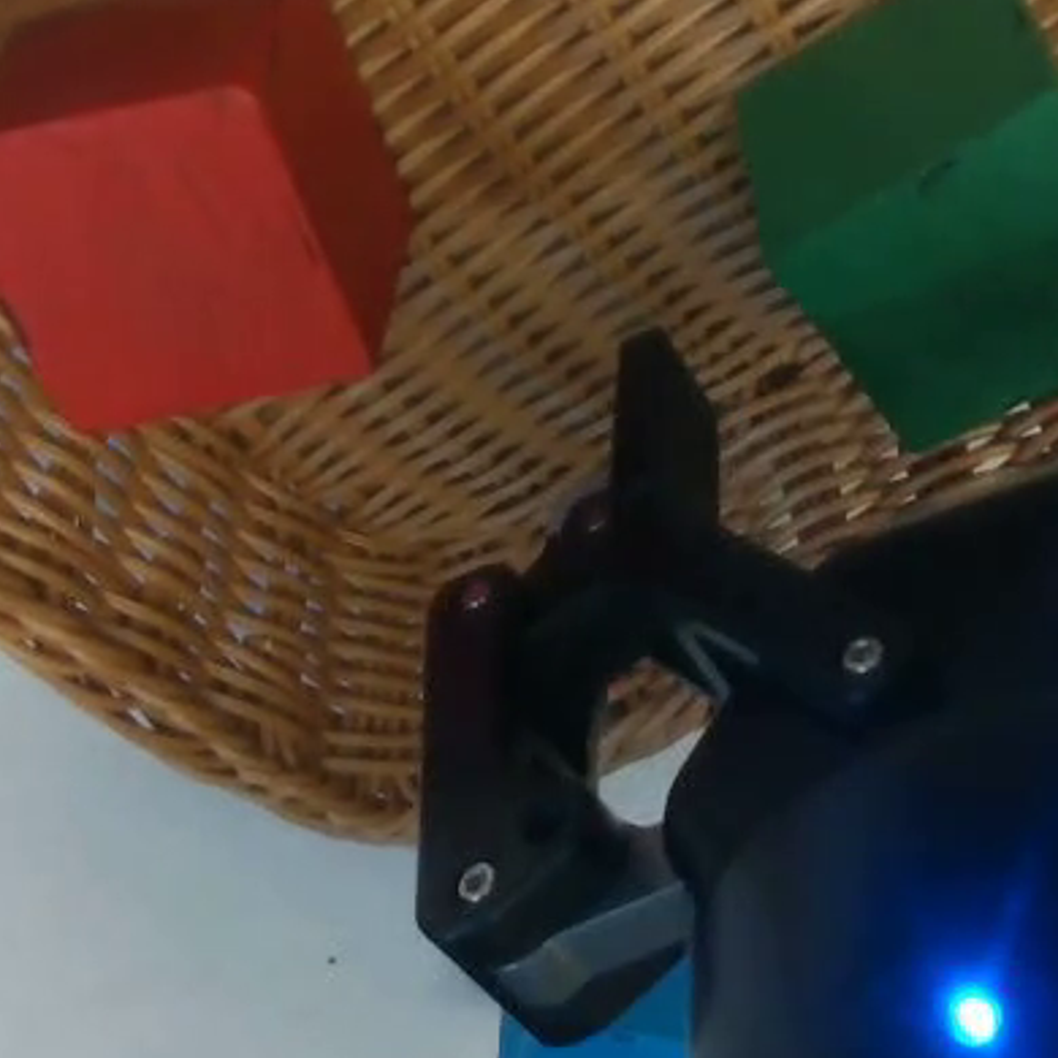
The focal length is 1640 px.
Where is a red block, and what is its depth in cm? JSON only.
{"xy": [169, 193], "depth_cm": 23.1}
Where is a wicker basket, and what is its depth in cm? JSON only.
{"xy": [527, 118], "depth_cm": 28.5}
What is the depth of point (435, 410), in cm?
32.2
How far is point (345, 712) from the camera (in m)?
0.333
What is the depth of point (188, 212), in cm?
23.3
